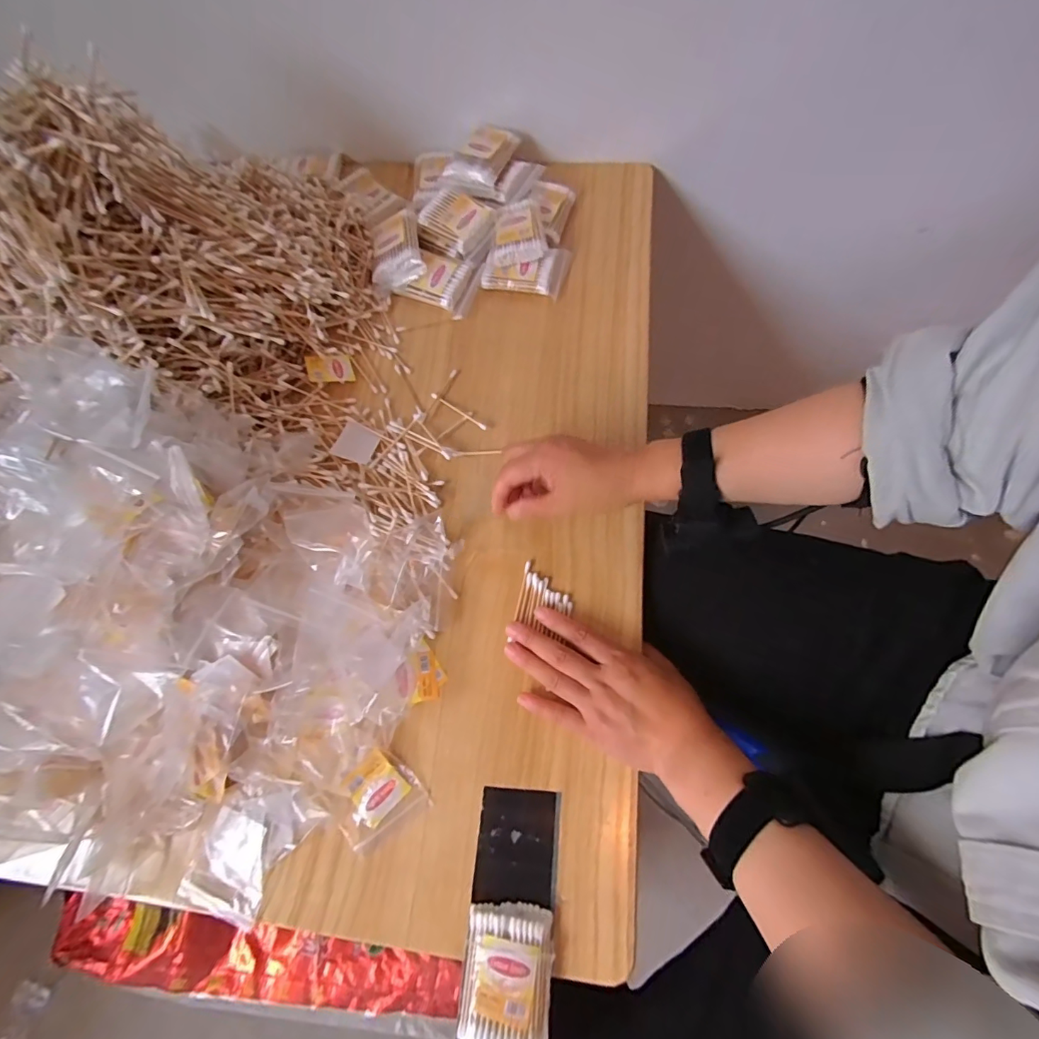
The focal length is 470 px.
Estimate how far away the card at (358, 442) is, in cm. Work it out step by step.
Edges: (338, 436), (374, 454)
True size ≈ 3.9 cm
Size in pixels = √((374 - 338)² + (454 - 436)²) = 40 px
Depth = focal length × true size / size in pixels = 470 × 3.9 / 40 = 45.8 cm
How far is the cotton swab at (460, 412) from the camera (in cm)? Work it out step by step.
Edges: (431, 394), (487, 429)
True size ≈ 6.6 cm
Size in pixels = √((487 - 431)² + (429 - 394)²) = 66 px
Depth = focal length × true size / size in pixels = 470 × 6.6 / 66 = 47.0 cm
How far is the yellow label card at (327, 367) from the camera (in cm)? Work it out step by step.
Edges: (306, 369), (353, 368)
True size ≈ 4.9 cm
Size in pixels = √((353 - 306)² + (369 - 368)²) = 47 px
Depth = focal length × true size / size in pixels = 470 × 4.9 / 47 = 49.0 cm
